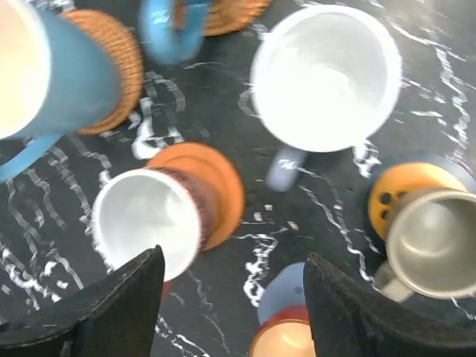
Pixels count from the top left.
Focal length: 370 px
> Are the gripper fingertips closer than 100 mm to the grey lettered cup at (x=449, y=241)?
No.
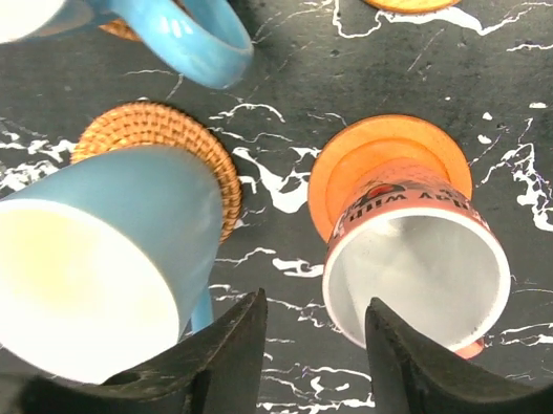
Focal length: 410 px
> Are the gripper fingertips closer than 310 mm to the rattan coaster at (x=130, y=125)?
Yes.
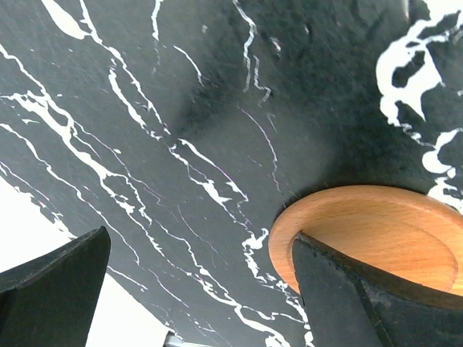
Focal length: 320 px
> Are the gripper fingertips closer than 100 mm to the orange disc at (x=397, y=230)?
Yes.
